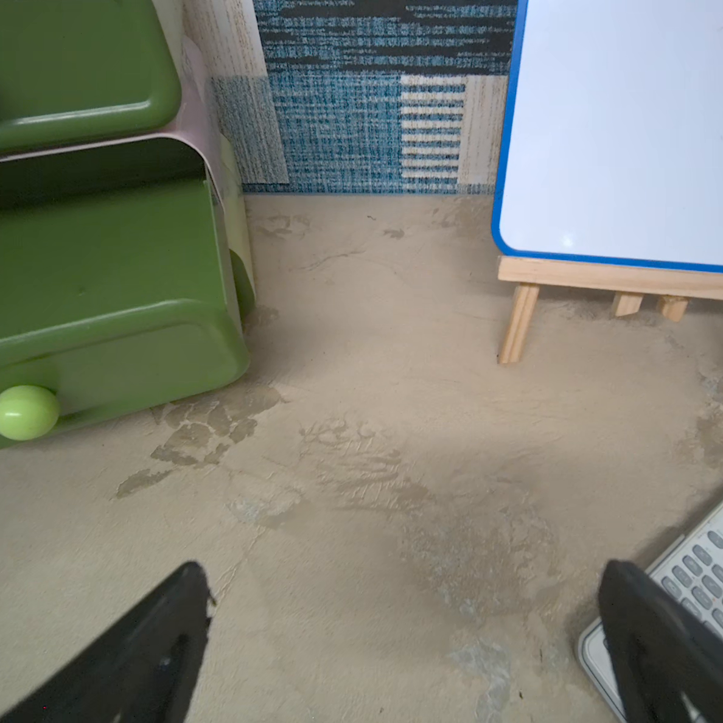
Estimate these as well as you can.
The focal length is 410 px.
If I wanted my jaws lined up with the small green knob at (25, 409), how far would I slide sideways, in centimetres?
left by 17.8 centimetres
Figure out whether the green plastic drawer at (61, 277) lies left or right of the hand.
left
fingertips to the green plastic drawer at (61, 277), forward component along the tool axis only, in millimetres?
202 millimetres
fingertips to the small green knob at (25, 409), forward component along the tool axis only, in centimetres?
9.5 centimetres
